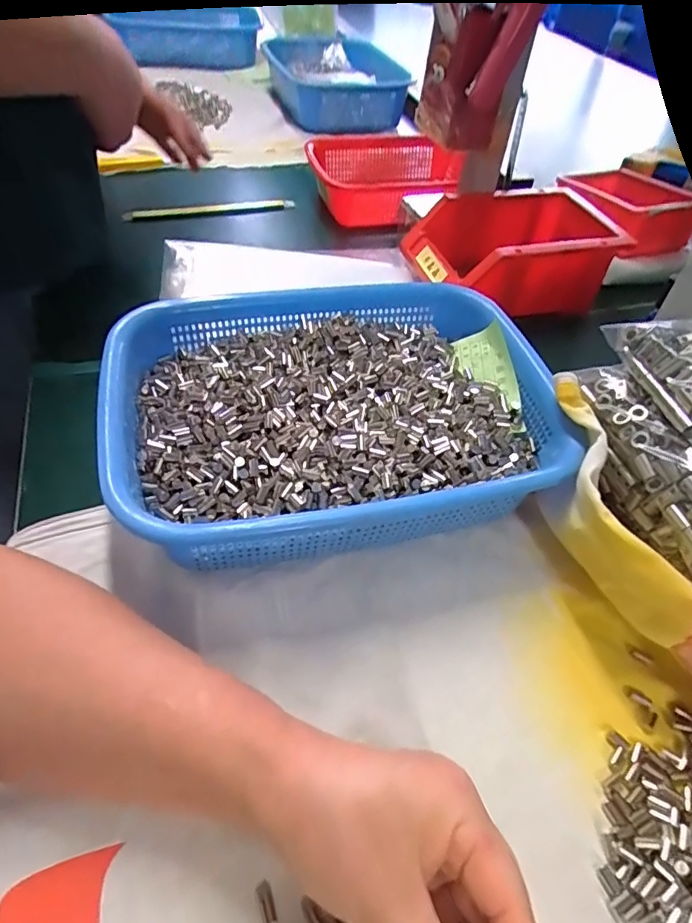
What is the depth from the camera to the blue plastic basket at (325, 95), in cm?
88.3
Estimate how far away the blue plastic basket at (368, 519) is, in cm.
37.0
